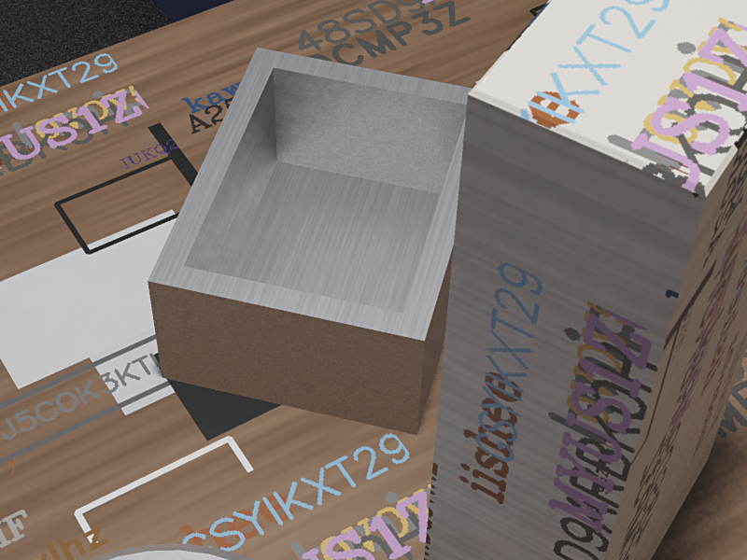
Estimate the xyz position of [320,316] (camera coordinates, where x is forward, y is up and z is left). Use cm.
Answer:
(36.2, -0.9, 1.3)

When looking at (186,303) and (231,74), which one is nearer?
(186,303)

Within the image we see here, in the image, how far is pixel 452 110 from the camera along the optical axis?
0.414m

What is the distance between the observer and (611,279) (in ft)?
0.747

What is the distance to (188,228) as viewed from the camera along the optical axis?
14.95 inches

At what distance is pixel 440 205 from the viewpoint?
15.22 inches

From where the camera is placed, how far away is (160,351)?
1.279 feet

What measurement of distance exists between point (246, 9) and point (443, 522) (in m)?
0.244

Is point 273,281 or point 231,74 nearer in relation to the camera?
point 273,281

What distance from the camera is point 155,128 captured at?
0.461m

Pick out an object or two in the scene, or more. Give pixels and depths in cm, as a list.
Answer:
- tray (323,224): 43.2 cm

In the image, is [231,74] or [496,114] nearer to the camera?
[496,114]

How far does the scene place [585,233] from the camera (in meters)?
0.224

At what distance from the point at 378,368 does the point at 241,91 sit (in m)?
0.094

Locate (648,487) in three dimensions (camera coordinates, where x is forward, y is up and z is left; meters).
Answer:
(0.295, -0.041, -0.055)

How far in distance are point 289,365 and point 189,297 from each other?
3.2 centimetres

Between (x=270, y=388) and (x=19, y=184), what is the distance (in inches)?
4.40

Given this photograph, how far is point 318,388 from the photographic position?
0.384m
